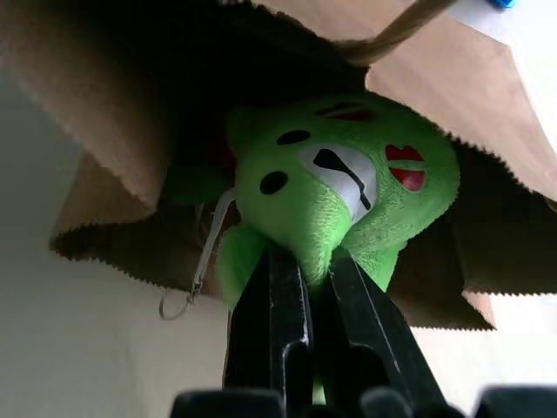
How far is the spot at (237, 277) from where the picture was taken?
9.5 cm.
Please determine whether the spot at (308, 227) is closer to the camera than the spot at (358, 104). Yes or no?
Yes.
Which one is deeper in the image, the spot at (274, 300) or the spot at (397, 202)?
The spot at (397, 202).
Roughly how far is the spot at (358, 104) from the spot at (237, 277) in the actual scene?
6.8 cm.
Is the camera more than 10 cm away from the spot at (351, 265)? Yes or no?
No.
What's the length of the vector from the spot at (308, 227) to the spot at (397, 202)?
3.6 cm.
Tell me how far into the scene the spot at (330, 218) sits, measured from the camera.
7.5 cm.
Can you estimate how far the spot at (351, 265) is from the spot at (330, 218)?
1.1 cm.
